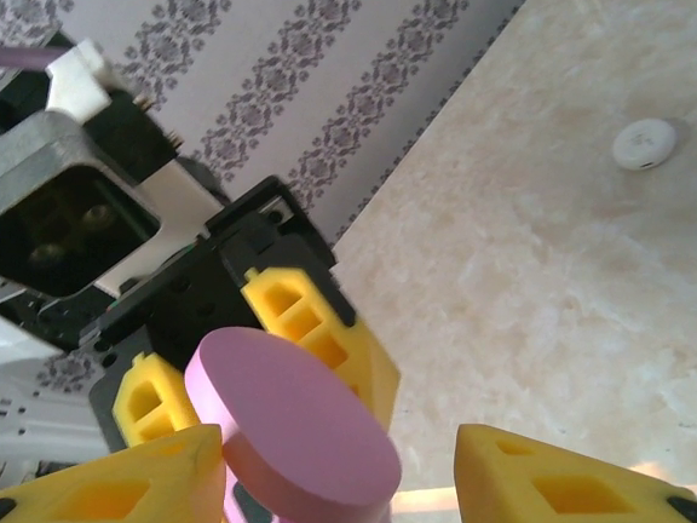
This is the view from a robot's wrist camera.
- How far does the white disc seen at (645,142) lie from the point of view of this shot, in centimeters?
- roughly 42.5 cm
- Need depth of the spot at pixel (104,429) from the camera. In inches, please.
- roughly 5.6 in
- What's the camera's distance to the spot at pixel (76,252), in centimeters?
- roughly 13.3 cm
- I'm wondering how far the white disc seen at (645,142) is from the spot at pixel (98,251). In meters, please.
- roughly 0.454 m
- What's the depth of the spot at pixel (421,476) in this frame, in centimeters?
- roughly 44.6 cm
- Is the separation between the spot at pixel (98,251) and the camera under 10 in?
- yep
